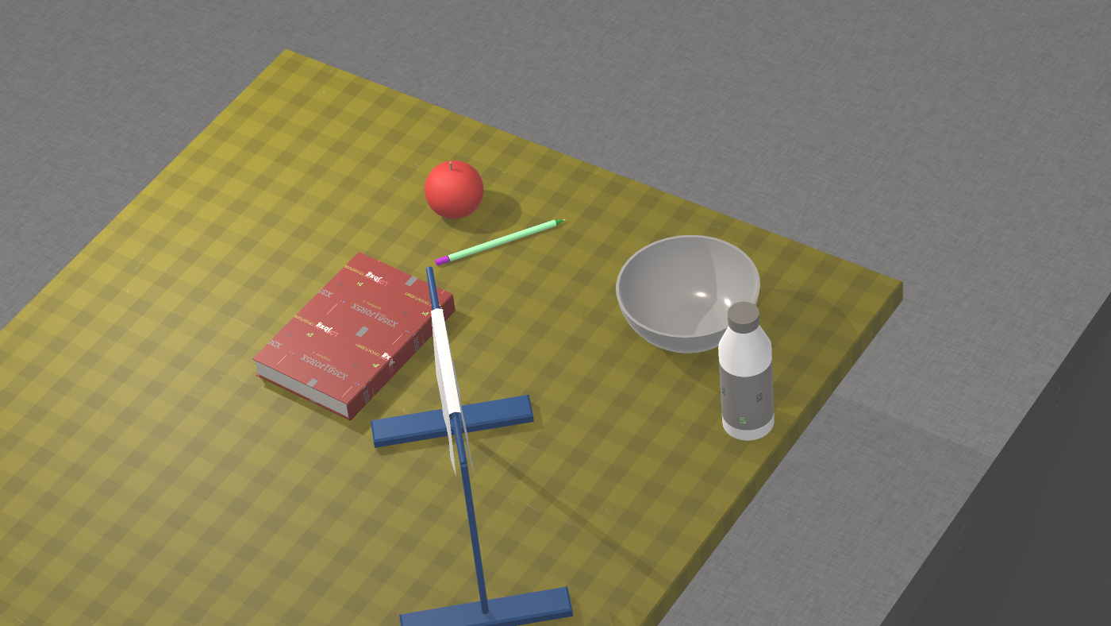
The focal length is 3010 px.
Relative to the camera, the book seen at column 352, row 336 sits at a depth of 3.06 m.
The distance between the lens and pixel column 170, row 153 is 4.34 m.
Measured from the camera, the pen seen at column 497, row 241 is 3.17 m away.
